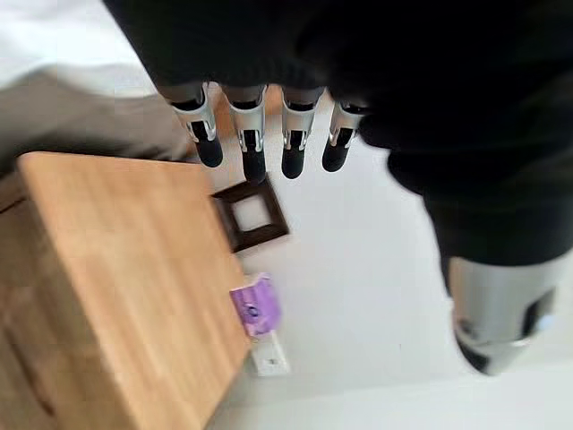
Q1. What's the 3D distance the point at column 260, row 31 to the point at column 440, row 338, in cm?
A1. 95.3

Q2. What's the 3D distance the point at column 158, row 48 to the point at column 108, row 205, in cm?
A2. 49.7

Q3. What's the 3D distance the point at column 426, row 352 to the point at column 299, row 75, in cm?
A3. 95.9

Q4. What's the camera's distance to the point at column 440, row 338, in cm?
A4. 82.9

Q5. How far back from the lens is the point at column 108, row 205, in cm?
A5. 47.7

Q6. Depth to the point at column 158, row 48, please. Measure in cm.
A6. 6.7

